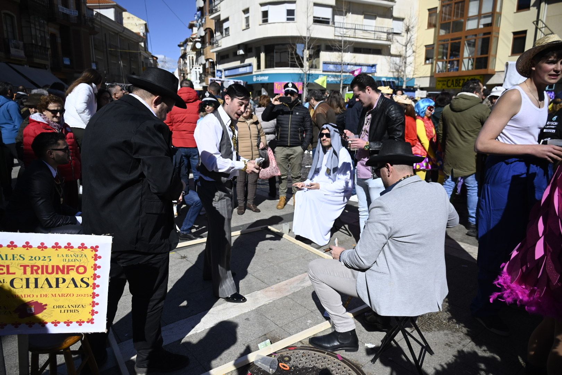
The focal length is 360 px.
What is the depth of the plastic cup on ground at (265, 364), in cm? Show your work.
Edges: (254, 358), (277, 367)
Physical size ~ 16.9 cm
Apparent size = sqrt((277 - 254)**2 + (367 - 358)**2) = 25 px
Depth = focal length * physical size / apparent size = 360 * 16.9 / 25 = 243.4 cm
